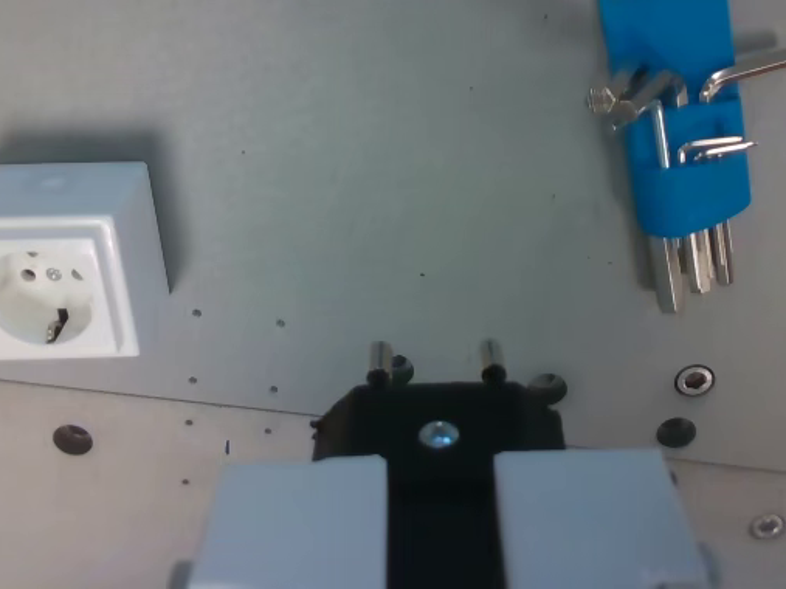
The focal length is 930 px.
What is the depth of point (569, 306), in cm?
39.9
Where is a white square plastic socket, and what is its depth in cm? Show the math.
Pixel: (53, 244)
Edges: (51, 165), (59, 357)
Apparent span = sqrt((59 - 51)**2 + (357 - 165)**2) = 192 px
Real span ~ 7.3 cm
Distance from the camera = focal length * real span / apparent span = 930 * 7.3 / 192 = 35.4 cm
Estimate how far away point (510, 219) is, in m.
0.378
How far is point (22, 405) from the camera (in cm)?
42.6
